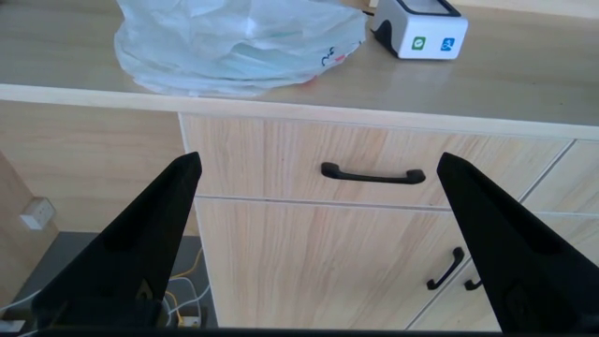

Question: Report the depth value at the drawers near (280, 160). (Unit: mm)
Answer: 414

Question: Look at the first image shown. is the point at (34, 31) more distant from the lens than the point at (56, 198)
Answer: Nope

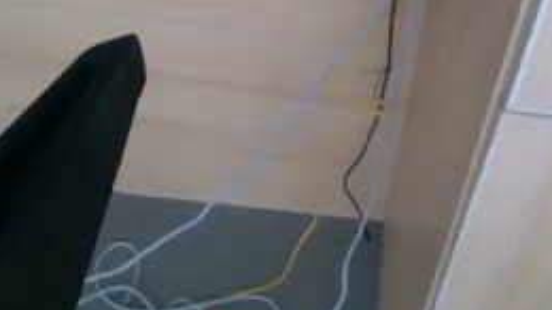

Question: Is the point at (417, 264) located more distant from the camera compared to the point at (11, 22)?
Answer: Nope

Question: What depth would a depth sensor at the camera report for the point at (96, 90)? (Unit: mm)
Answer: 116

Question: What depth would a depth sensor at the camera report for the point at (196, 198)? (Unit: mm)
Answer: 1482

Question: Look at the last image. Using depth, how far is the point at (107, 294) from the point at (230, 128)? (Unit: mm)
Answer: 383

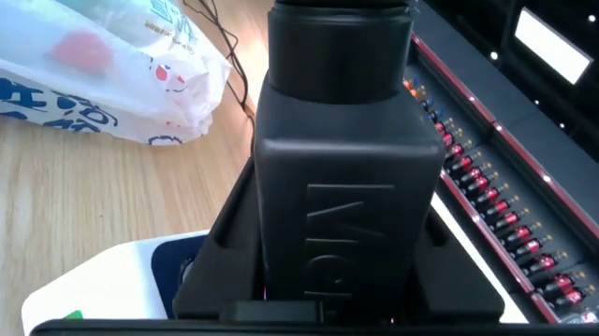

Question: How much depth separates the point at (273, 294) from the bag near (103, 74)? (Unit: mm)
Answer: 78

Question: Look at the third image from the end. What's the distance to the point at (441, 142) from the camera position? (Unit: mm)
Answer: 393

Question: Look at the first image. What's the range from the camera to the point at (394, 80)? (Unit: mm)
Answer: 397

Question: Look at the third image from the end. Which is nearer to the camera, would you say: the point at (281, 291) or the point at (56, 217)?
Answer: point at (281, 291)

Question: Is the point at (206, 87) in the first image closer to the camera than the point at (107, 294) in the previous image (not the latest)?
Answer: Yep

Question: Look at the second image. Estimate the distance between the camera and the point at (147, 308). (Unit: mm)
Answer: 1343

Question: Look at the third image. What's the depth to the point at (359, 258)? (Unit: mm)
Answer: 69

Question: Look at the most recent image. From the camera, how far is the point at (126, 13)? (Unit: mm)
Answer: 207

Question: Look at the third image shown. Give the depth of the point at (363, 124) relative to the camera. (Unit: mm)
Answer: 61

